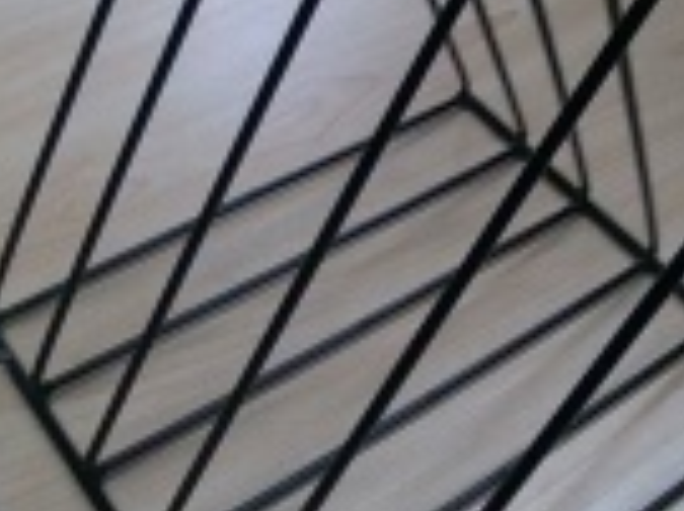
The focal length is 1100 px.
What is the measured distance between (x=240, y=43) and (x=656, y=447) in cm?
21.4

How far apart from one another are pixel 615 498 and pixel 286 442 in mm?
93

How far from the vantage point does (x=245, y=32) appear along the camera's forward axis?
16.66 inches

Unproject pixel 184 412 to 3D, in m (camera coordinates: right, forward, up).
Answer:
(-0.045, 0.313, -0.045)

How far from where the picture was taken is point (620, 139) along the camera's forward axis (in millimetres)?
401

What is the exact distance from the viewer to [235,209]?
36.5 cm

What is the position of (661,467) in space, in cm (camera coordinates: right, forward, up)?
(9.1, 31.3, -6.1)

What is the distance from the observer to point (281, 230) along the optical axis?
360 mm

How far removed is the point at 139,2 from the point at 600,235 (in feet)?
0.65

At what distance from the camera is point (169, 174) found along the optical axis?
37.3cm

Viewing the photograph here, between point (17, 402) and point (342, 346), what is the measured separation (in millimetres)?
95

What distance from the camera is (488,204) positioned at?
1.226ft

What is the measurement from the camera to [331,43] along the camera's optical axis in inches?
16.70

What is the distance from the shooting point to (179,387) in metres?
0.32

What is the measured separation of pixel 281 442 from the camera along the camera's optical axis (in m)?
0.31

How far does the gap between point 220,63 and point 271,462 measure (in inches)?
6.69

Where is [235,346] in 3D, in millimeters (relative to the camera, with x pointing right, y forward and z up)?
(-32, 330, -27)

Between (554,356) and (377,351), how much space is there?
0.177 ft
